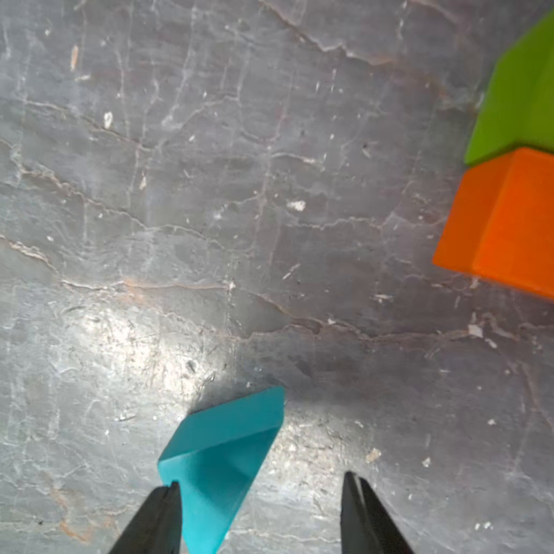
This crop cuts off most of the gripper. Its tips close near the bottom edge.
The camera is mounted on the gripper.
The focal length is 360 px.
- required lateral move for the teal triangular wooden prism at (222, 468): left
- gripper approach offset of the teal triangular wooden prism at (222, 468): 14 millimeters
